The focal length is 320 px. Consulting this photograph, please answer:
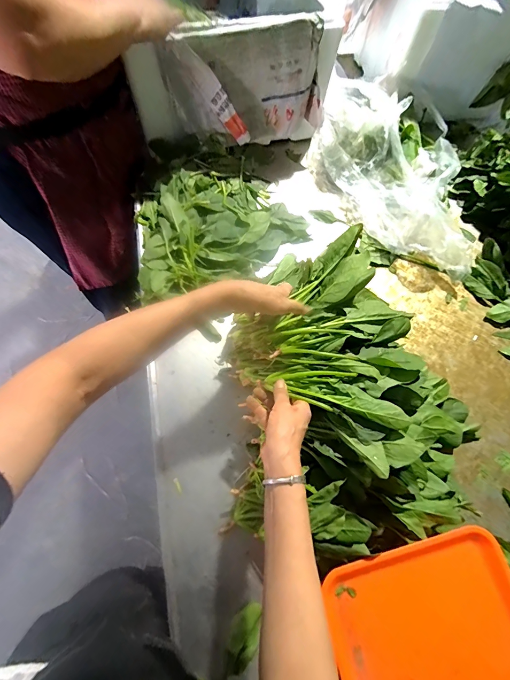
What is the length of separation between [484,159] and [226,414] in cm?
86.3

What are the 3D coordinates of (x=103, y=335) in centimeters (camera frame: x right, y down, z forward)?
(-15.9, -0.4, 34.0)

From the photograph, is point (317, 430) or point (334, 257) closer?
point (317, 430)

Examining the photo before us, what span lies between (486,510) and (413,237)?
21.78 inches

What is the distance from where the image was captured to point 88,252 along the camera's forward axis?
2.448 ft

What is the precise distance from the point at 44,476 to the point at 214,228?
1177mm

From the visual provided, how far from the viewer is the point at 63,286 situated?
156.3 cm

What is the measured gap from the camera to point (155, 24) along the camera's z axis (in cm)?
56.7

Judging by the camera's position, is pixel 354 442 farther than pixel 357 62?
No

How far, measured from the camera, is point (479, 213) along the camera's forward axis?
0.759 metres

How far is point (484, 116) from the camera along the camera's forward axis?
0.948 meters

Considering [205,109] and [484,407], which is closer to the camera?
[484,407]

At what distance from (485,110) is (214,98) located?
2.665 ft

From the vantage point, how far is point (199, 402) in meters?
0.585

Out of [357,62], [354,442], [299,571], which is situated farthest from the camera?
[357,62]

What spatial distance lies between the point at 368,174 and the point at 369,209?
8.7 centimetres

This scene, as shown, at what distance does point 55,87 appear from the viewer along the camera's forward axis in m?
0.527

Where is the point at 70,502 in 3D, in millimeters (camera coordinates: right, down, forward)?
(-703, 620, 1235)

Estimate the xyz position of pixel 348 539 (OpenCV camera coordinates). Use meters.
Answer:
(0.116, 0.247, 0.403)

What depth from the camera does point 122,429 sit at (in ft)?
4.349

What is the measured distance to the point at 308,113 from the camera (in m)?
0.774

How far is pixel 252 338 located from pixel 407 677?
451mm

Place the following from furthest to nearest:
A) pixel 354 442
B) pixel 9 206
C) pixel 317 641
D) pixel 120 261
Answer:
1. pixel 120 261
2. pixel 9 206
3. pixel 354 442
4. pixel 317 641
